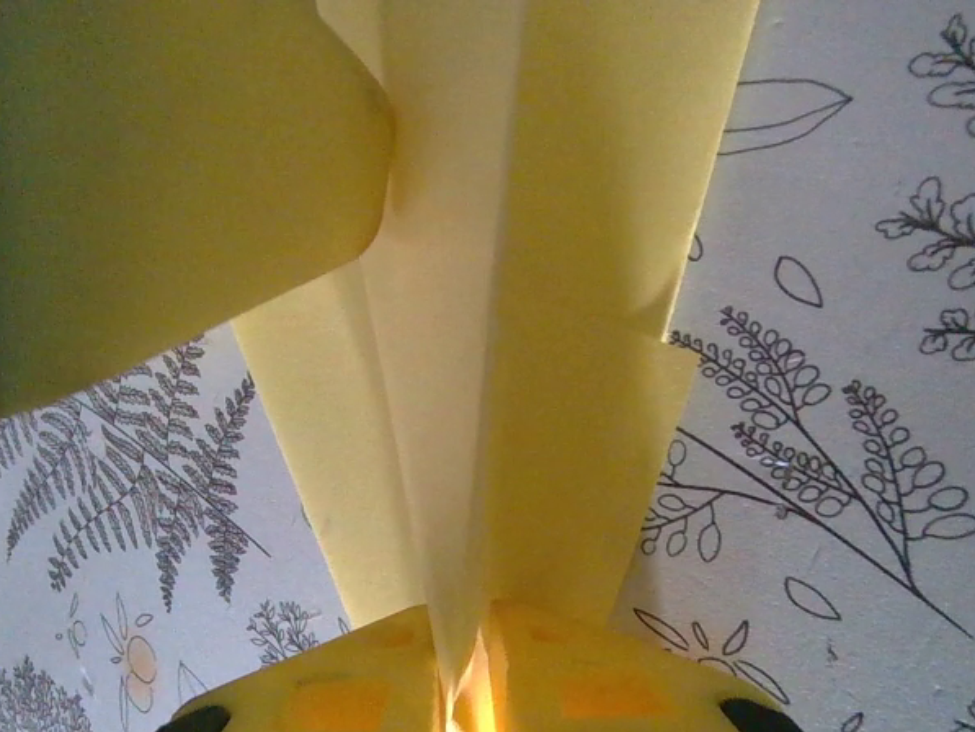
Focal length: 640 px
Question: How far forward until the jaws are level with the pale-yellow paper sheet seen at <562, 121>?
Answer: Roughly 0.8 inches

Question: Which way must you shift to be aligned with the pale-yellow paper sheet seen at <562, 121>: left or right?
Answer: Right

